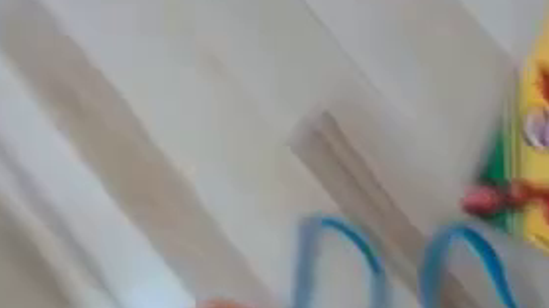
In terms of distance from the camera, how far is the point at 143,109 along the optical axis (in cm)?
30.1

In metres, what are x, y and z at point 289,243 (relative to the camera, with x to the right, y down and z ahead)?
(0.007, 0.039, 0.274)

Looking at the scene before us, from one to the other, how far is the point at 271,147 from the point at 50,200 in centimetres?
13.2

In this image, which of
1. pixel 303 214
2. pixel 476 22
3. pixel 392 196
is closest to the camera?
pixel 476 22

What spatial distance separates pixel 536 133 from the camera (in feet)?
0.687

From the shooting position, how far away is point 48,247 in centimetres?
34.3

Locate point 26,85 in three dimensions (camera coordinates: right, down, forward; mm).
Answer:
(-119, -32, 333)

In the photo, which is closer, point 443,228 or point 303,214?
point 443,228

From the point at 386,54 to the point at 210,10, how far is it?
79 mm

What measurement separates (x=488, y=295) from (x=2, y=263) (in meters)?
0.262

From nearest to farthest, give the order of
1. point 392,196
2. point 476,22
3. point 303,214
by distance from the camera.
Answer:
point 476,22 → point 392,196 → point 303,214

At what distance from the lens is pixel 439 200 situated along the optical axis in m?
0.240

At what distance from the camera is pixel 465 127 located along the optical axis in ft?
0.761

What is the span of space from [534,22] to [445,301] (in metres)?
0.109

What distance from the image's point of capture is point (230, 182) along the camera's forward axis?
285 mm

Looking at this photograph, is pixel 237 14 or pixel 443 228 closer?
pixel 443 228

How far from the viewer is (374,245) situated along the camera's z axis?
0.838 ft

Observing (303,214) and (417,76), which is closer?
(417,76)

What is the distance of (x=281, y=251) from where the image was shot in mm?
277

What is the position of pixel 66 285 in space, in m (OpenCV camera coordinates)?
(-0.107, 0.069, 0.342)

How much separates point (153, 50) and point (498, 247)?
16.9 cm

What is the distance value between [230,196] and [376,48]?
9.2cm

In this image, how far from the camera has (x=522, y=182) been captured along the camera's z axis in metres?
0.213
